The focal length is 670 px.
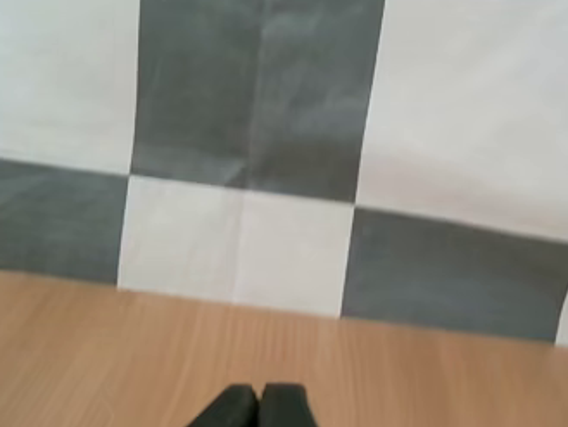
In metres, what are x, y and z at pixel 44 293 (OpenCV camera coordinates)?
(-0.159, 0.053, 0.459)

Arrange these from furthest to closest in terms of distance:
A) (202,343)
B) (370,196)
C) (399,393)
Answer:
(370,196), (202,343), (399,393)

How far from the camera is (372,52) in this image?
1.413 ft

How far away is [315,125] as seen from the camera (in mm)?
449

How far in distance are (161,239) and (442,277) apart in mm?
197

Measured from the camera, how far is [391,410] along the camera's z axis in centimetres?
38.2

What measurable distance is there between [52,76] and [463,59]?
0.27 metres

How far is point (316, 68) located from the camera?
0.44 m

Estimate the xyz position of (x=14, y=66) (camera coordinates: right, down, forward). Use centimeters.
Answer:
(-17.6, -9.7, 45.8)

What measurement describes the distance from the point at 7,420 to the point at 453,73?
1.062 feet

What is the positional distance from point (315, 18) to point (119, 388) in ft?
0.83

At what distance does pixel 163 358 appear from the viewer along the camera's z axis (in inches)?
15.93

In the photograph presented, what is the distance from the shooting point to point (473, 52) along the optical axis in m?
0.42

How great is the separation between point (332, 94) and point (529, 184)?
0.14 meters

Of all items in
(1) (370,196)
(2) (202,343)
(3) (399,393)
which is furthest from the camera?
(1) (370,196)

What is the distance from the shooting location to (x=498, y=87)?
42.0 centimetres

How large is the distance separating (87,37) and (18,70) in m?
0.05

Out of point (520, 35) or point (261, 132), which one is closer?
point (520, 35)

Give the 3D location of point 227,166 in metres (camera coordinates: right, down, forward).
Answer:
(-0.038, -0.032, 0.465)

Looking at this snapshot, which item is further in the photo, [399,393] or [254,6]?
[254,6]

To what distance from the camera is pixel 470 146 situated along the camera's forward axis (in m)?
0.43

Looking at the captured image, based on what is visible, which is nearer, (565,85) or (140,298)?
(565,85)

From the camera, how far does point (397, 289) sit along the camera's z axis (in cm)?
46.6
